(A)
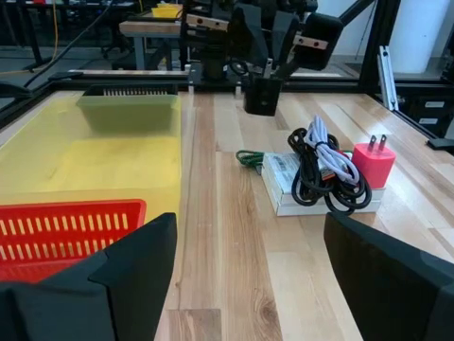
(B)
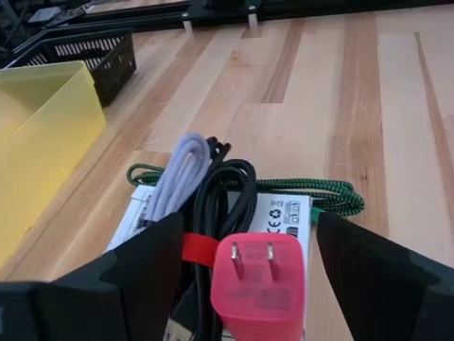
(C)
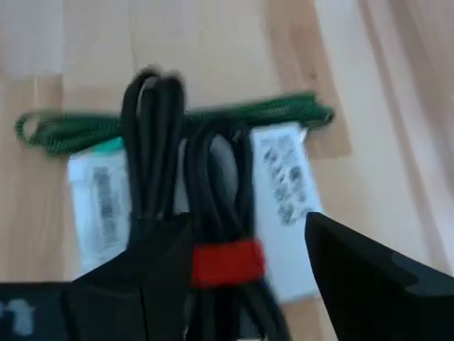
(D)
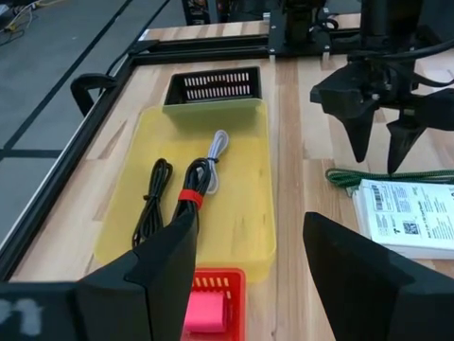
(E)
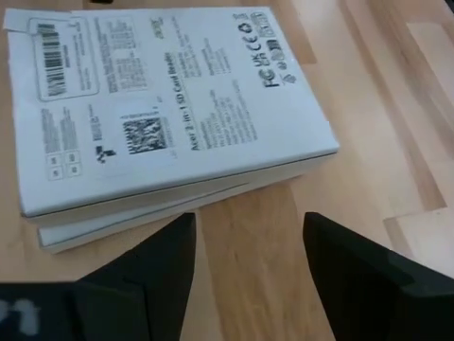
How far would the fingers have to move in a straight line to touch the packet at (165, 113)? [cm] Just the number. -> 5.2
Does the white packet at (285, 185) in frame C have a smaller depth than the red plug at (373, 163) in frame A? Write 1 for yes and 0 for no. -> 1
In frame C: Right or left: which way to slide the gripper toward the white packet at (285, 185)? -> right
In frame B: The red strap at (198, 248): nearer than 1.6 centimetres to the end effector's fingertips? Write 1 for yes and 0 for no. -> 0
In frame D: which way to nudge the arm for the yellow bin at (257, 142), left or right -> right
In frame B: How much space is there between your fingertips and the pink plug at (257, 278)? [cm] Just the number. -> 1.9
